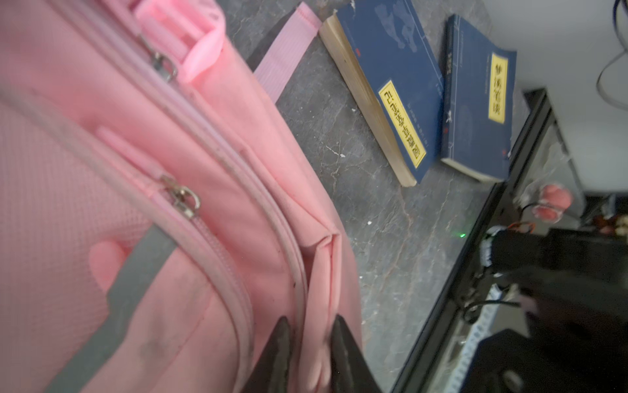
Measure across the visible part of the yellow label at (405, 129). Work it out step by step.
Physical size: about 9.1 cm
Edges: (384, 85), (421, 161)
Size in the image = sqrt((421 - 384)^2 + (161 - 85)^2) = 85 px
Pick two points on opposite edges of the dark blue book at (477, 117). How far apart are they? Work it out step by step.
Physical size: about 19.2 cm
Edges: (475, 177), (482, 33)
Size in the image = sqrt((482 - 475)^2 + (177 - 33)^2) = 144 px
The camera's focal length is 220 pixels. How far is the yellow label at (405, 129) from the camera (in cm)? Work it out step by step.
Depth = focal length * physical size / size in the image = 220 * 9.1 / 85 = 23.6 cm
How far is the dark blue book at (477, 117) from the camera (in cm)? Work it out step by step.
Depth = focal length * physical size / size in the image = 220 * 19.2 / 144 = 29.3 cm
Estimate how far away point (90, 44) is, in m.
0.070
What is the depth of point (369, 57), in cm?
22.0
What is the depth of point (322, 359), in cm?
7.3
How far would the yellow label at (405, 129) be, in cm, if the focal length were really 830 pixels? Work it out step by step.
Depth = focal length * physical size / size in the image = 830 * 9.1 / 85 = 88.9 cm
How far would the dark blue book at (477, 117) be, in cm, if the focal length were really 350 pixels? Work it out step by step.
Depth = focal length * physical size / size in the image = 350 * 19.2 / 144 = 46.7 cm
